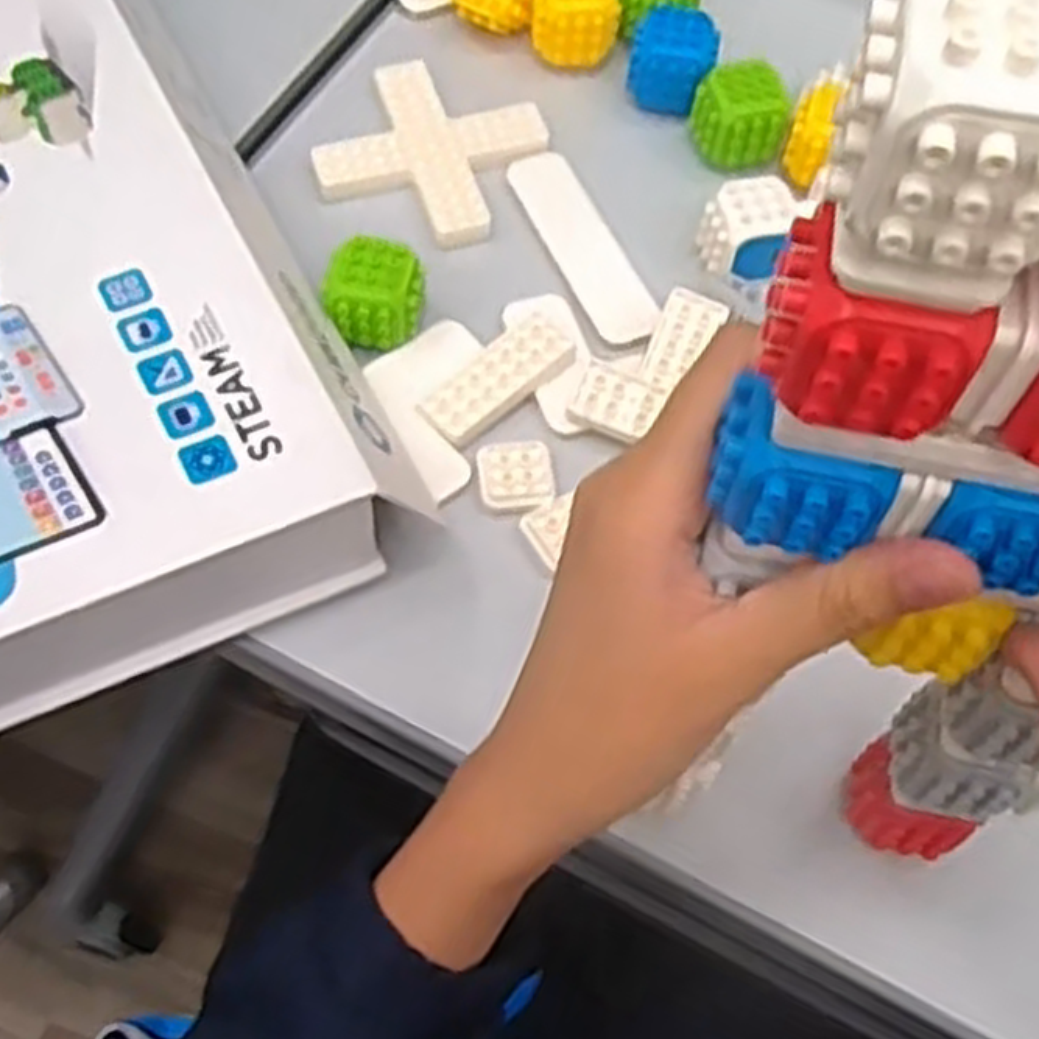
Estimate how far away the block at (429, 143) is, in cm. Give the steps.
Edges: (312, 150), (491, 225)
Physical span: about 8.5 cm
Span in pixels = sqrt((491 - 312)^2 + (225 - 150)^2) = 194 px
Focal length: about 1210 px
Depth = focal length * physical span / span in pixels = 1210 * 8.5 / 194 = 53.0 cm
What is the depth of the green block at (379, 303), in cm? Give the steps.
Edges: (372, 235), (372, 356)
Physical span: about 4.7 cm
Span in pixels = 356 - 235 = 121 px
Depth = focal length * physical span / span in pixels = 1210 * 4.7 / 121 = 47.0 cm
